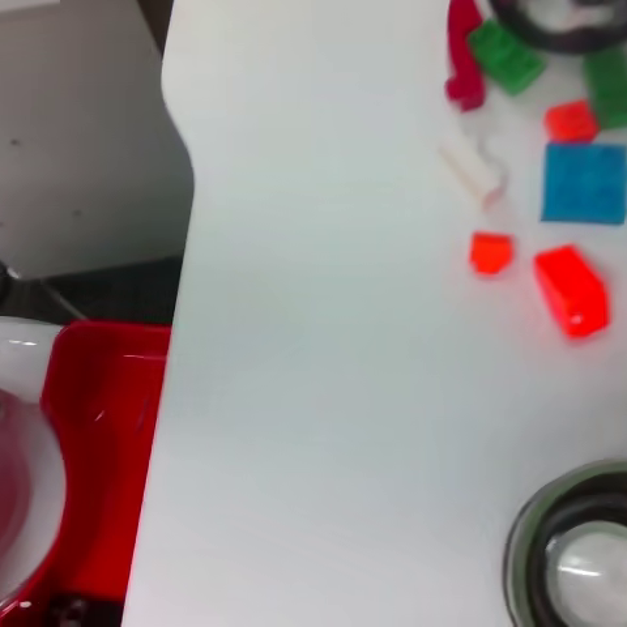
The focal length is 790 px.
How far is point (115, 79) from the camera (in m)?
0.72
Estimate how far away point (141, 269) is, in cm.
114.0
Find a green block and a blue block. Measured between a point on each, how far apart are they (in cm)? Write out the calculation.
Green block: pixel (507, 59), depth ≈ 33.2 cm
Blue block: pixel (585, 173), depth ≈ 31.5 cm
Difference in the image plane ≈ 5.7 cm
Depth difference = 33.2 − 31.5 = 1.7 cm
Straight-line distance = √(difference in the image plane² + depth difference²) = √(5.7² + 1.7²) = 5.9 cm
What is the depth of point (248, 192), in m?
0.34
